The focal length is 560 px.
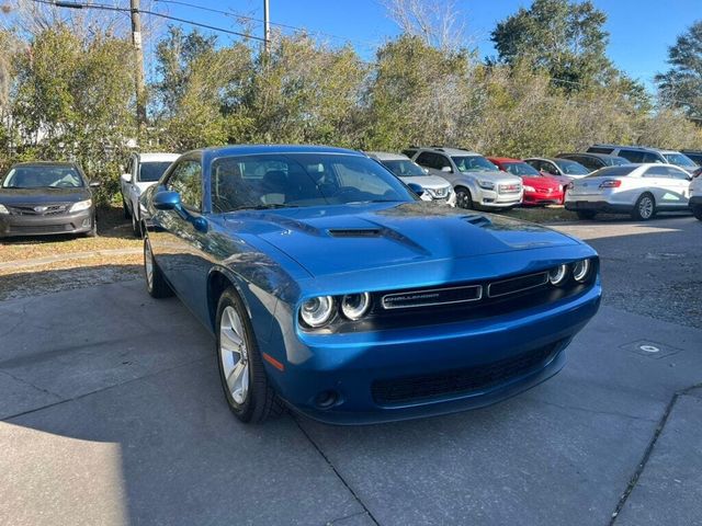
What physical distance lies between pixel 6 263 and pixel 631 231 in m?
11.5

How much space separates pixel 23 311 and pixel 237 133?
1051cm

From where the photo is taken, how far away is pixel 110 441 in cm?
307

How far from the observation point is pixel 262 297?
8.87ft

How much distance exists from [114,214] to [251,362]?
1148 cm

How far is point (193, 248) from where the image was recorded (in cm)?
388

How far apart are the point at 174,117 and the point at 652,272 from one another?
1142 cm

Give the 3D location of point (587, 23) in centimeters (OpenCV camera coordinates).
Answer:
(2208, -2239, 5209)

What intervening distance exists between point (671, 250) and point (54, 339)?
9.16 m

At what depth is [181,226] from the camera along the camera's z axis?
4301 millimetres

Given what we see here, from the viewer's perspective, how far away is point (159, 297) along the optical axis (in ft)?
19.6

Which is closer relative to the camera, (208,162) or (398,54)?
(208,162)

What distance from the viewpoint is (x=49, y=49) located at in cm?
1190

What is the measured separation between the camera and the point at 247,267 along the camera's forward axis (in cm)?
289

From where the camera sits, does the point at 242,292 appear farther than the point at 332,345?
Yes

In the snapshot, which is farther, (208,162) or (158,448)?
(208,162)

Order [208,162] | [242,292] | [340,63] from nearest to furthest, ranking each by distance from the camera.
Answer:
[242,292]
[208,162]
[340,63]

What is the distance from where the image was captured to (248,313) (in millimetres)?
2900

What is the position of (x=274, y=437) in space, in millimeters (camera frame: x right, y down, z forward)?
(-419, 961, 3062)

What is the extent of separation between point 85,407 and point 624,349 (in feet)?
13.1

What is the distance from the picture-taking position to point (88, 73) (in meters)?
12.4

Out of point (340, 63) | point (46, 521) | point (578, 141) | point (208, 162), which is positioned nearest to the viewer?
point (46, 521)

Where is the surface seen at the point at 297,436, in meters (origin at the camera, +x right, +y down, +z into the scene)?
(-0.29, 0.96, 3.08)
